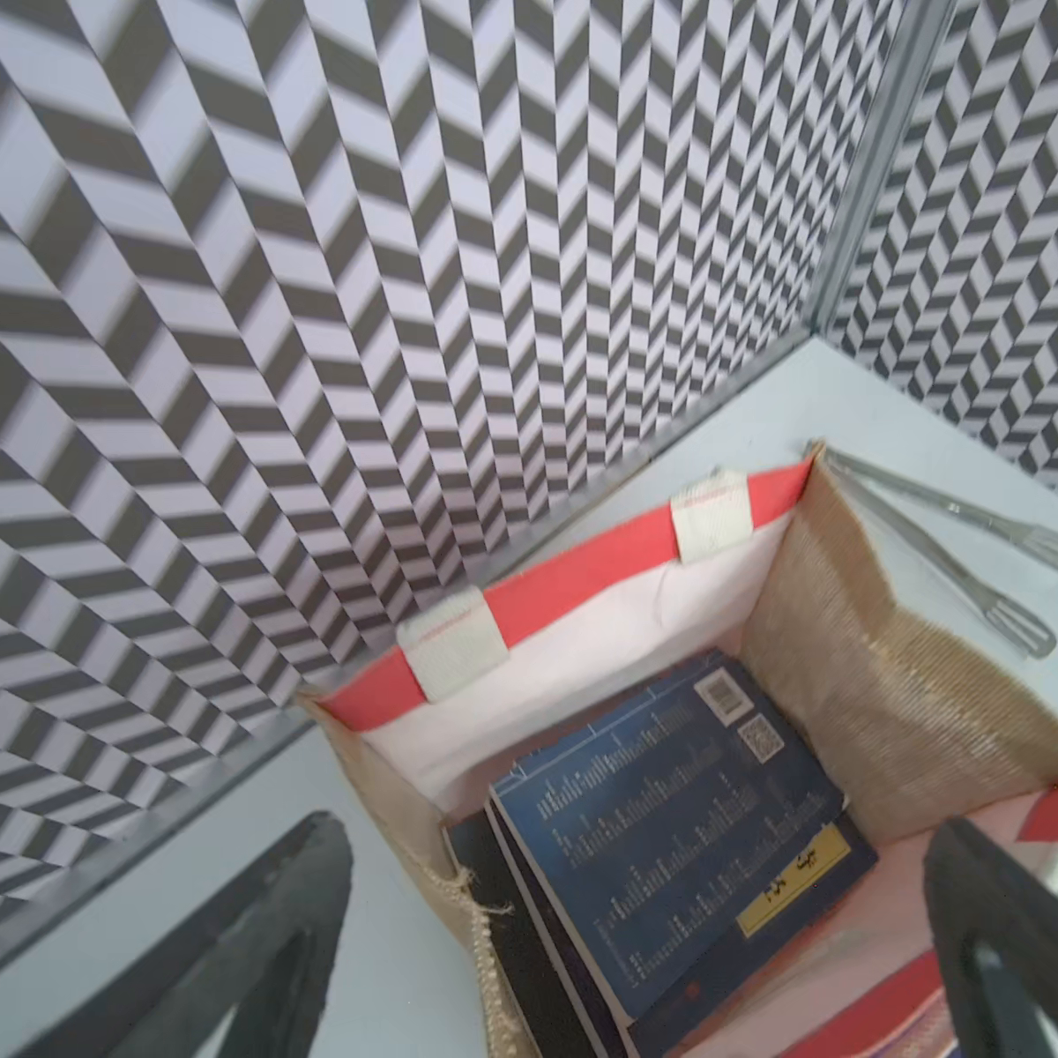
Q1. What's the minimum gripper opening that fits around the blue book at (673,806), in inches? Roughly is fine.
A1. Looks like 7 inches.

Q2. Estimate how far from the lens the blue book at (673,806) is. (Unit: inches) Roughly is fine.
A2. Looks like 13 inches.

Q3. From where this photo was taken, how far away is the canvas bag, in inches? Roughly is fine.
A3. 13 inches from the camera.

